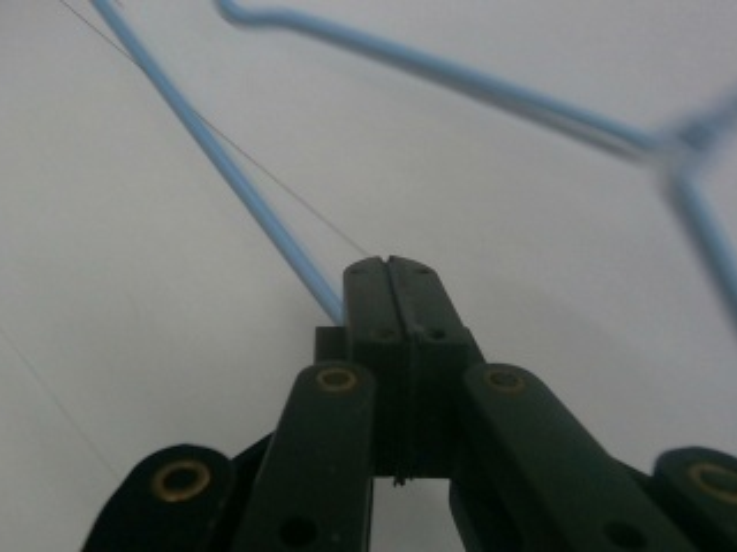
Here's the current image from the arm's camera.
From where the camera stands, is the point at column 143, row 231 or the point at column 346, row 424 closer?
the point at column 346, row 424
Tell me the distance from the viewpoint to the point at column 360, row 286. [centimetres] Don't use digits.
nine centimetres
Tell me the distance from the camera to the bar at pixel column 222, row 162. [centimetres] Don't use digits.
sixteen centimetres
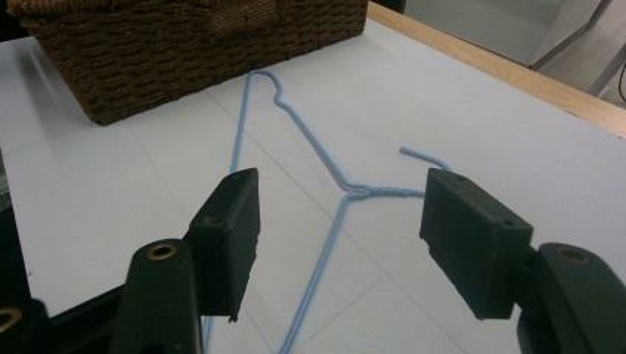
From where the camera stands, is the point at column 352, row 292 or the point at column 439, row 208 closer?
the point at column 439, row 208
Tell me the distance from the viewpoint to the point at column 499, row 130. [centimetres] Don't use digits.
thirty-three centimetres
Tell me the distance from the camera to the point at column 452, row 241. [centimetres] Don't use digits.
nine centimetres
